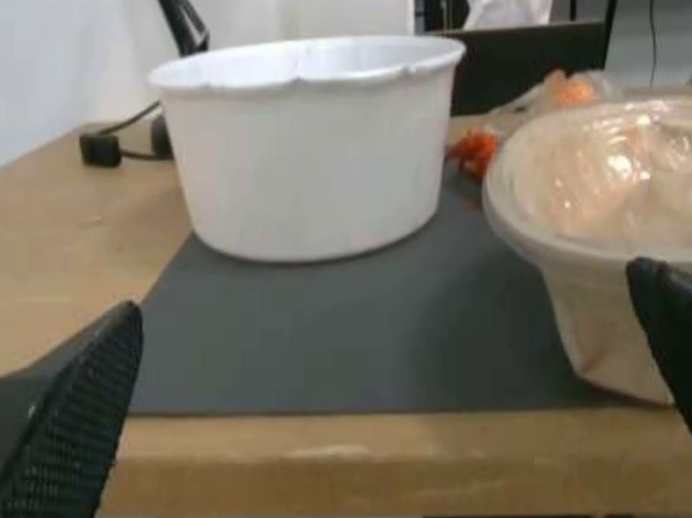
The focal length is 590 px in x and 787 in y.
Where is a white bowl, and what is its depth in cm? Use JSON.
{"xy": [309, 142], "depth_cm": 34.7}
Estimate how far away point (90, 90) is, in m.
0.868
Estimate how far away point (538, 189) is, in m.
0.277
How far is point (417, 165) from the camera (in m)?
0.390
